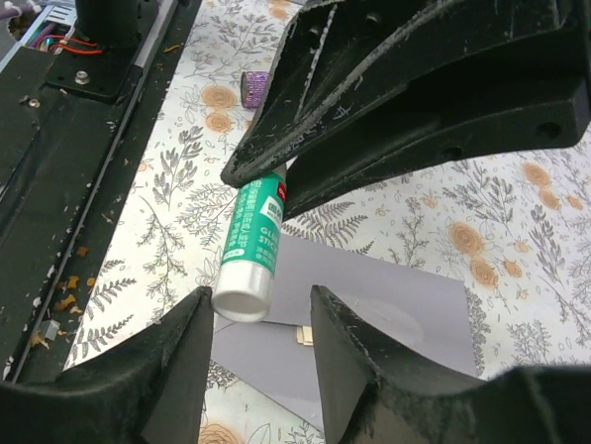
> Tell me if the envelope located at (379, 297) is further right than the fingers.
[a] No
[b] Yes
b
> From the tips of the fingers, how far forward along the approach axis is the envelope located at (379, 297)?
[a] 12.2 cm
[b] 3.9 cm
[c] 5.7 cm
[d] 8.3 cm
a
